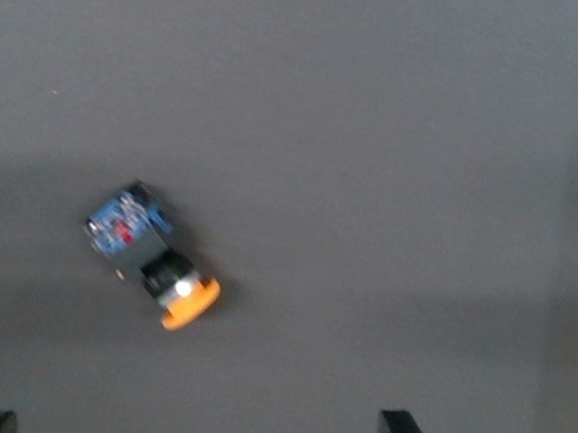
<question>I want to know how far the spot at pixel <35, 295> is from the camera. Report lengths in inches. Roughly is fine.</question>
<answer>14 in.</answer>
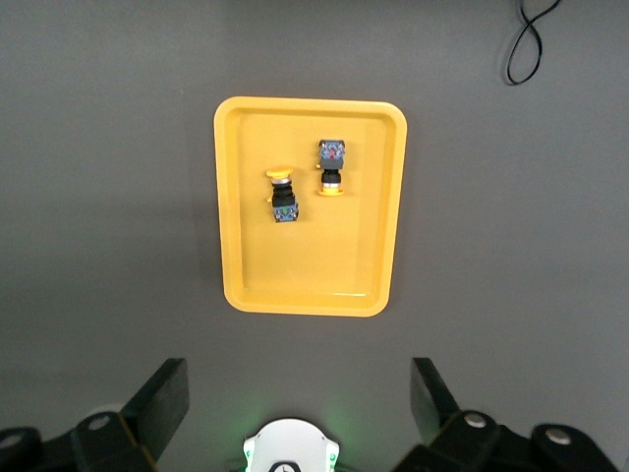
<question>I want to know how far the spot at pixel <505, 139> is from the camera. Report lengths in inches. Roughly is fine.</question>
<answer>21 in.</answer>
